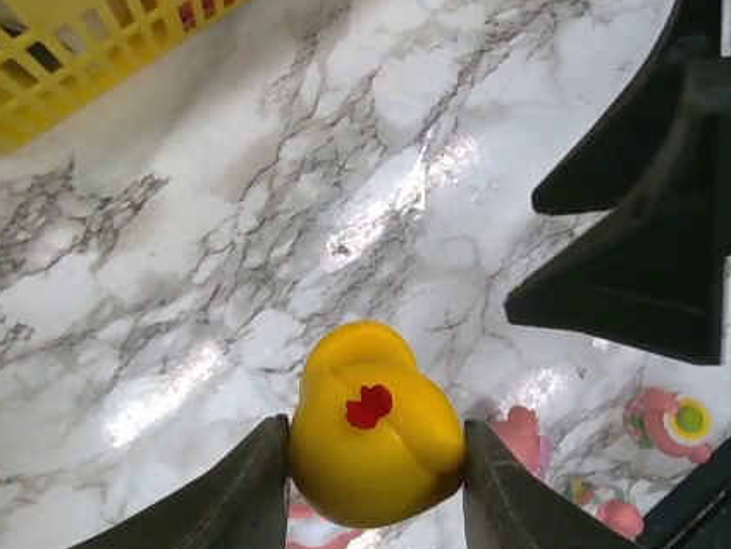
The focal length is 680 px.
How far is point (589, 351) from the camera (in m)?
0.470
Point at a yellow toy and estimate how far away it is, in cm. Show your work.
Pixel: (377, 434)
Edge pixels: (293, 478), (434, 385)
Size in the image = √((434 − 293)² + (478 − 385)²) = 169 px
Physical size ≈ 3.4 cm
Distance = focal length × physical size / size in the image = 680 × 3.4 / 169 = 13.7 cm
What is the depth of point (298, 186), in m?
0.437
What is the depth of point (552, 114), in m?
0.470
